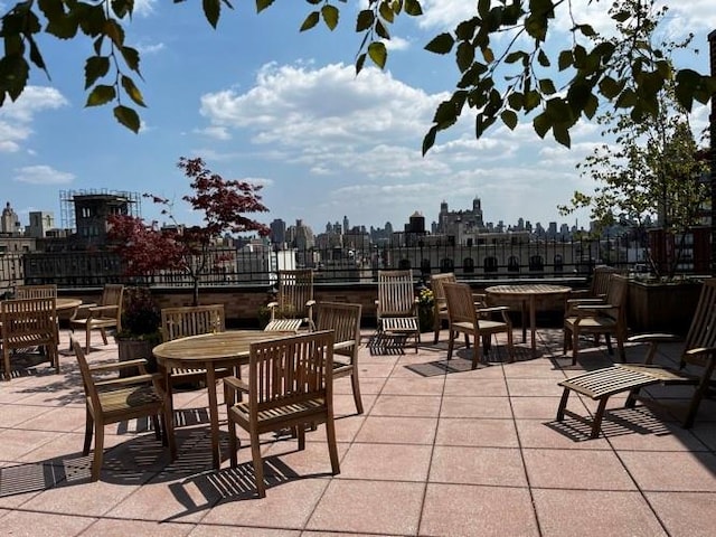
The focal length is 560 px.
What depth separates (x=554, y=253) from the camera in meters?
11.1

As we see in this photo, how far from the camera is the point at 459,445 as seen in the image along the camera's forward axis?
3.81 metres

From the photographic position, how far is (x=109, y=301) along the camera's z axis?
8742mm

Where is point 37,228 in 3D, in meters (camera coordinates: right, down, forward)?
(-26.15, -3.24, 45.75)

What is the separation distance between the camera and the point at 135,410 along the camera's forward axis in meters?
3.58

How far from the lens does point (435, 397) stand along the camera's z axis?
5.03m

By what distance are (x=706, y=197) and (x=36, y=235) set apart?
47.0 m

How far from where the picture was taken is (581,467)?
3.38 metres

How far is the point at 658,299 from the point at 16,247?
24.2 metres

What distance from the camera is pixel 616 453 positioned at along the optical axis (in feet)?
11.7

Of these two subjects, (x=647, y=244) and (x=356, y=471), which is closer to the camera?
(x=356, y=471)

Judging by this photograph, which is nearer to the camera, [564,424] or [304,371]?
[304,371]

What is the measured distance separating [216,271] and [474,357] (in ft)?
14.9

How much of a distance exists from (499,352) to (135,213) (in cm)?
552

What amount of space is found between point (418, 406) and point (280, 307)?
3.94 meters

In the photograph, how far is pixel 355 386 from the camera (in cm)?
458

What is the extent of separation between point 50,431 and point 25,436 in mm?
180

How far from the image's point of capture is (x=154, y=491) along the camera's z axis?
3287 mm

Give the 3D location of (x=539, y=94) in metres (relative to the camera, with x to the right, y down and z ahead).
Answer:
(0.61, -0.58, 1.87)

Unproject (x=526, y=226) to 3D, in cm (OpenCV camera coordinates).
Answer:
(874, -218, 2911)

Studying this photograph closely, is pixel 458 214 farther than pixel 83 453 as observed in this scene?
Yes

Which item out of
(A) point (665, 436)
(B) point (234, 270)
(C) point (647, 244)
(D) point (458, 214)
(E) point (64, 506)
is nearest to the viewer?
(E) point (64, 506)

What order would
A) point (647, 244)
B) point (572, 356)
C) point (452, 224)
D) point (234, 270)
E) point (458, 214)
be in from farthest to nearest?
point (458, 214)
point (452, 224)
point (234, 270)
point (647, 244)
point (572, 356)
